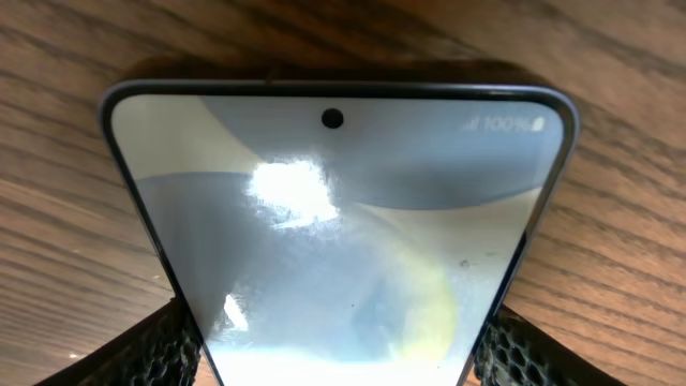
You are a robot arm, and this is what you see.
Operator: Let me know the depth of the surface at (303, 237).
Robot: around 0.067 meters
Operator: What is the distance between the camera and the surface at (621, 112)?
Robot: around 0.063 meters
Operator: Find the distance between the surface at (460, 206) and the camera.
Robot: around 0.063 meters
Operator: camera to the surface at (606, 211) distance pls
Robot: around 0.077 meters
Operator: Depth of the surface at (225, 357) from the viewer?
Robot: around 0.094 meters
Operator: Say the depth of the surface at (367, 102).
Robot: around 0.053 meters
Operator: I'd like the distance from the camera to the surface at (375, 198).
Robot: around 0.062 meters
